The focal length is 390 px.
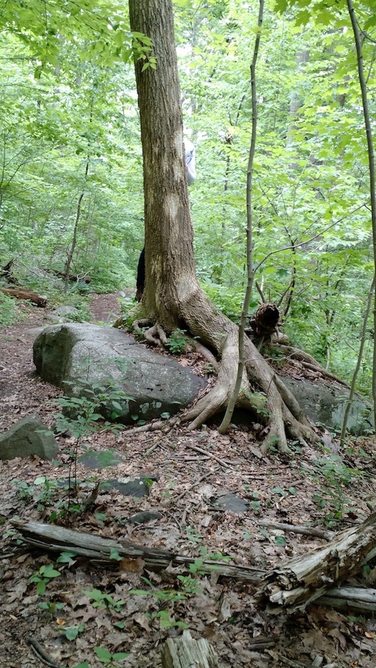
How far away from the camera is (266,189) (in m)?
6.70

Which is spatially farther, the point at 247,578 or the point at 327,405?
the point at 327,405

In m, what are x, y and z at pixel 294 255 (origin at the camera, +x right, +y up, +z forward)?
(1.52, 1.13, 5.64)

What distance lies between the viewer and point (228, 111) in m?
11.2

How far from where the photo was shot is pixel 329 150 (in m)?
5.11

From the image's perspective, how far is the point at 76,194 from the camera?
41.2 feet

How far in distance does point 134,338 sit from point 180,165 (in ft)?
8.60

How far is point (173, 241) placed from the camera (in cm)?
573

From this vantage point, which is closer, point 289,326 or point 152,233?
point 152,233

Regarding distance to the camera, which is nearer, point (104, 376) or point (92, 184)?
point (104, 376)

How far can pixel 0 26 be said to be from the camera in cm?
541

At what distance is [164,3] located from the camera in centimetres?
546

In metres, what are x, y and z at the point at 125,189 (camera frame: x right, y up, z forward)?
(-2.17, 5.03, 13.72)

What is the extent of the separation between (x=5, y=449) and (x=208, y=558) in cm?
237

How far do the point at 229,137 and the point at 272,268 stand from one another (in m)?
7.33

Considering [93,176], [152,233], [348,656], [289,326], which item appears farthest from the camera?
[93,176]

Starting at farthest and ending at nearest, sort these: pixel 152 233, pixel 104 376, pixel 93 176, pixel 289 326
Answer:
pixel 93 176 → pixel 289 326 → pixel 152 233 → pixel 104 376

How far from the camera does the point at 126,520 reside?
295cm

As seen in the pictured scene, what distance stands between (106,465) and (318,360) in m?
5.84

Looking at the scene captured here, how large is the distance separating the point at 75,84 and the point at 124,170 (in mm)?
5545

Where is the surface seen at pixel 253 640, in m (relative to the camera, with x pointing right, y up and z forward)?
(0.35, -1.64, 2.11)

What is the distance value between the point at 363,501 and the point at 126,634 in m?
2.53

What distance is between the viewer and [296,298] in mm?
6938
